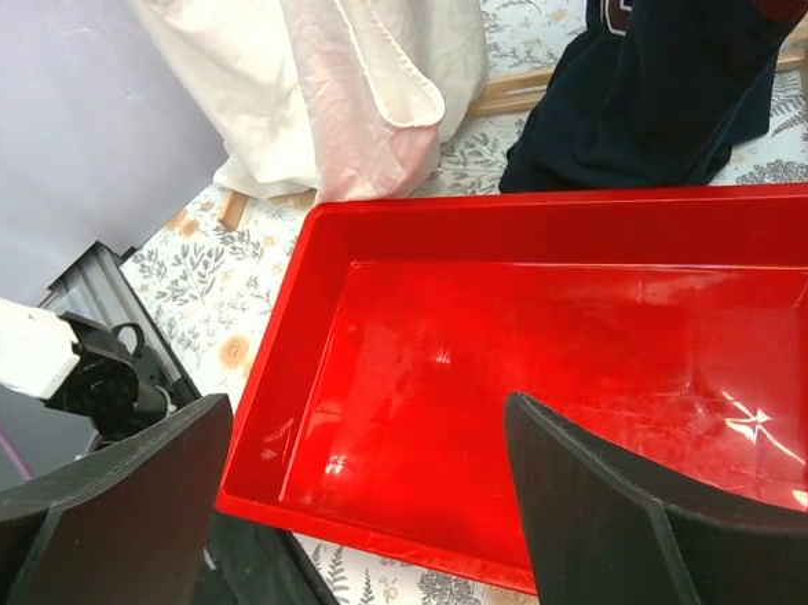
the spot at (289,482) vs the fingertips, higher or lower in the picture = lower
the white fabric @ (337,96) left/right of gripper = left
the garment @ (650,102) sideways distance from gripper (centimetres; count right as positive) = +18.1
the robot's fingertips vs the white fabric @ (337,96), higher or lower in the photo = lower
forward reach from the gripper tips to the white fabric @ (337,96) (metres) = 0.304
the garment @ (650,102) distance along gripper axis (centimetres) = 25.8
